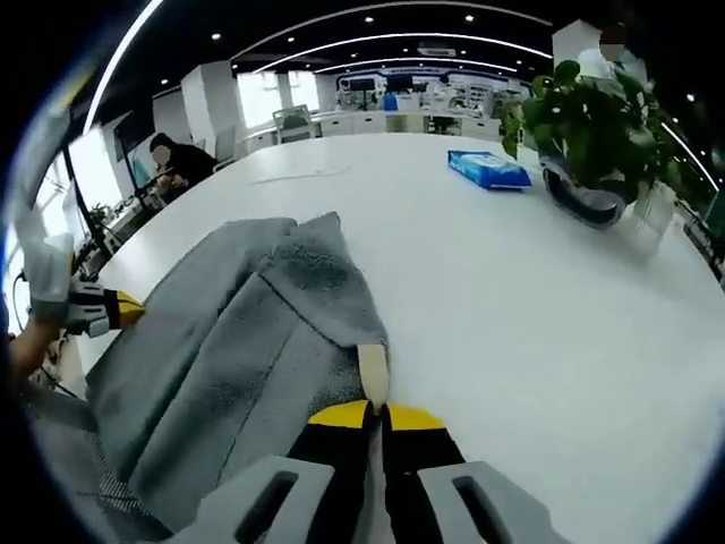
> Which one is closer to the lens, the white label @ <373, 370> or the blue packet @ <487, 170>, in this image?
white label
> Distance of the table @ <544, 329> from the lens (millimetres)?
154
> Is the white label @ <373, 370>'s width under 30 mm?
Yes
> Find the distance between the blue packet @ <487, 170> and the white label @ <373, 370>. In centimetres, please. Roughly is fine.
38
